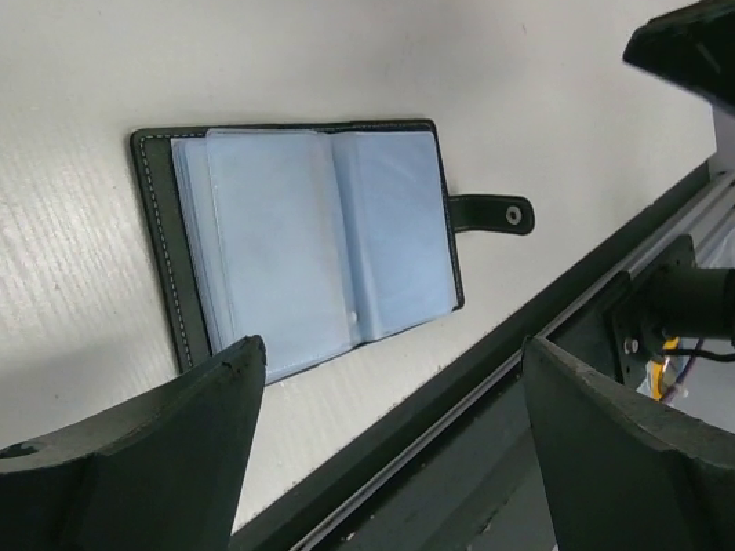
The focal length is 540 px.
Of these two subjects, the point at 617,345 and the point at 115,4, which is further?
the point at 617,345

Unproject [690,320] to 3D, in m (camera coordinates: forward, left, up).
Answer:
(0.434, -0.269, -0.037)

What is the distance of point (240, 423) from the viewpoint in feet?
0.421

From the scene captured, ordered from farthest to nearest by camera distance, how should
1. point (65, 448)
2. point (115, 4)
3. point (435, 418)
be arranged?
point (435, 418) → point (115, 4) → point (65, 448)

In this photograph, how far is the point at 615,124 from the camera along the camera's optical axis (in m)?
0.442

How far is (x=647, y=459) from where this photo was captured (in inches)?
2.87

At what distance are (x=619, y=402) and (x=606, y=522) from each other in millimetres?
20

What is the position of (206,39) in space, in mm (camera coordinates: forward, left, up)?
(208, 61, 89)

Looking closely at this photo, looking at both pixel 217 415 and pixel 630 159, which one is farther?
pixel 630 159

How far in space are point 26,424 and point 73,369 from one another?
0.020 m

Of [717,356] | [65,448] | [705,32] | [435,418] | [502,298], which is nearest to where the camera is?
[65,448]

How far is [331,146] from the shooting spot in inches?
9.37

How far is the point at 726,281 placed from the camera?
0.419m

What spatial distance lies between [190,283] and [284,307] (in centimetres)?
3.9

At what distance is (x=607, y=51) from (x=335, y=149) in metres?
0.312

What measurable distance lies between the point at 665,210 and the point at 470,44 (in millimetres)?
327

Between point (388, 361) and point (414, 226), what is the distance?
68mm

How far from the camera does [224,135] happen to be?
0.204 m

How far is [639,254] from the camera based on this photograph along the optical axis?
47.2 centimetres

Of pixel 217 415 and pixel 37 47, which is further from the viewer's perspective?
pixel 37 47

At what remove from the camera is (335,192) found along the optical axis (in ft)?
0.778

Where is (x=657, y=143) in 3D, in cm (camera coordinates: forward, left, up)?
(50.2, -27.7, 12.6)

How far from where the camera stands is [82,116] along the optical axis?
18.0cm
